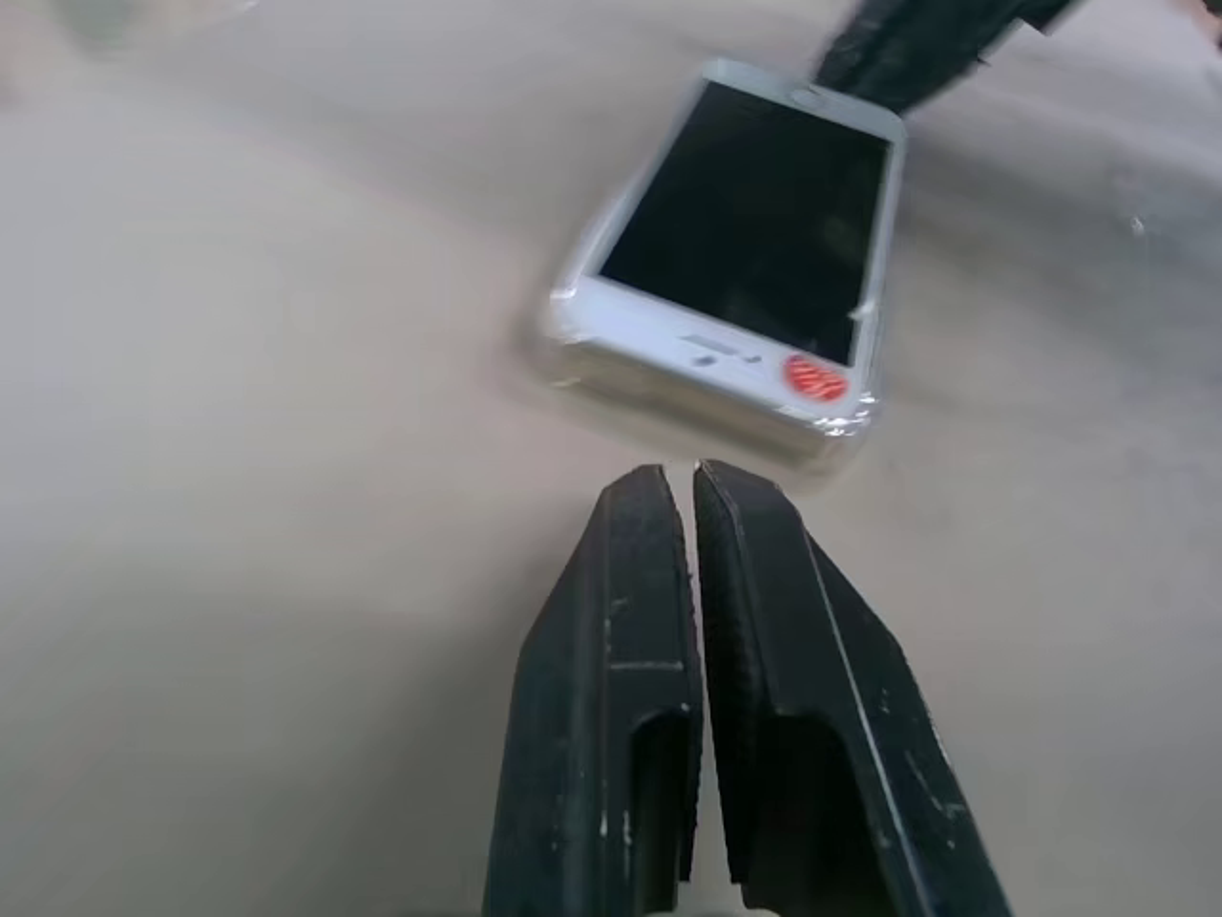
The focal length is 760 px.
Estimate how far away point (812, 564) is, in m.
0.070
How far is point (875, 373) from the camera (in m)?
0.154
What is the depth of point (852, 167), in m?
0.177
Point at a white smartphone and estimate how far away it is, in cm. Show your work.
Position in the image: (718, 295)
Opposite edges: (611, 206), (880, 292)
Span in the image = sqrt((880 - 611)^2 + (292 - 206)^2) = 282 px
Real span ≈ 5.6 cm
Distance from the camera = focal length * real span / span in the image = 760 * 5.6 / 282 = 15.1 cm
